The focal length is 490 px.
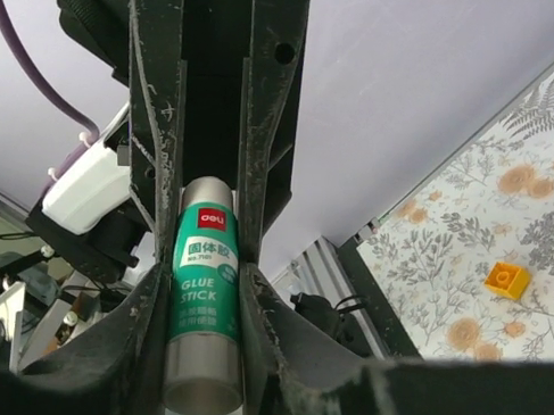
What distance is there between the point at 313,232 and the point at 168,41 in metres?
0.76

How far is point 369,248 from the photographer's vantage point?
808 mm

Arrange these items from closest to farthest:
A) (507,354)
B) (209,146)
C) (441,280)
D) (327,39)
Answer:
(209,146), (507,354), (441,280), (327,39)

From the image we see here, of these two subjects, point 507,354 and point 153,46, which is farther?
point 507,354

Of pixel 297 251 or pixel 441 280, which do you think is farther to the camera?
pixel 297 251

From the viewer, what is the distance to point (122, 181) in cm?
41.1

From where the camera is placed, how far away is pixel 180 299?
12.5 cm

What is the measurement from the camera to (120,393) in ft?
0.21

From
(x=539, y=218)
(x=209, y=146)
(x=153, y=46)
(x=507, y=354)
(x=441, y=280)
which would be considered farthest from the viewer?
(x=441, y=280)

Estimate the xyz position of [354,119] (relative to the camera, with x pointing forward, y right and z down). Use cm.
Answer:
(83.2, 12.2, -14.3)

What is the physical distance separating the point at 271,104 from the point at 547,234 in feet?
1.72

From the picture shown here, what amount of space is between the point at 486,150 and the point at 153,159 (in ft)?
2.14

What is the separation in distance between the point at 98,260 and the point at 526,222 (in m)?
0.50

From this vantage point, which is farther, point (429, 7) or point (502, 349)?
point (429, 7)

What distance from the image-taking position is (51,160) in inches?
30.05

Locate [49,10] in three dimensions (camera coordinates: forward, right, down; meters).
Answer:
(0.660, -0.323, -0.281)

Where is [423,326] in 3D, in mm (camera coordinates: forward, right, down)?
(639, 178, 148)

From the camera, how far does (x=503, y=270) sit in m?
0.58

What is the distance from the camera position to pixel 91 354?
0.245 ft

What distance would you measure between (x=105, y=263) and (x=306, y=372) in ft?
1.58

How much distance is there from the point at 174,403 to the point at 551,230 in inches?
23.05

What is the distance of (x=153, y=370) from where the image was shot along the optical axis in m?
0.10

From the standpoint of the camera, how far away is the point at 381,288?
0.73 metres
